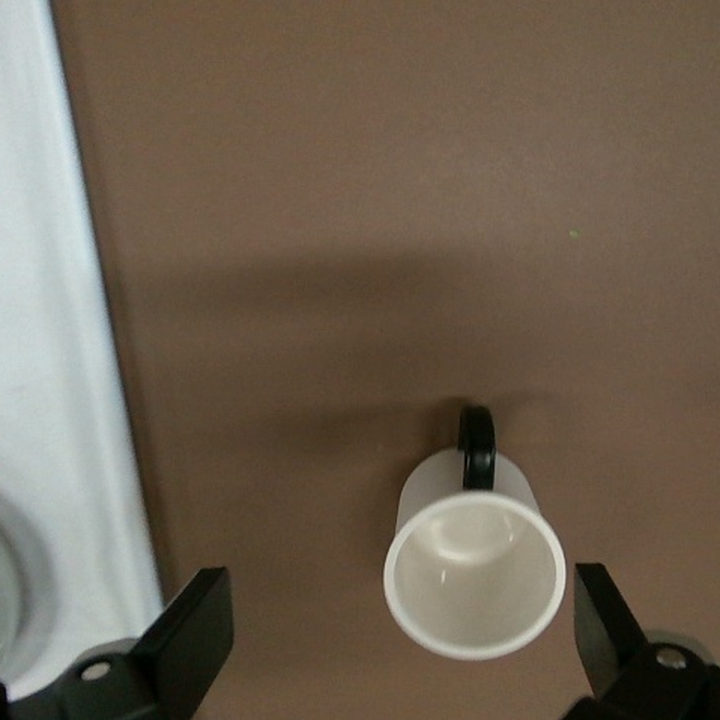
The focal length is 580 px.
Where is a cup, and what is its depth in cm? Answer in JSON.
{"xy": [475, 574], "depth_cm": 38.2}
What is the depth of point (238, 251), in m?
0.345
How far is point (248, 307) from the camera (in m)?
0.353
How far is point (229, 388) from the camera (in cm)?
36.3
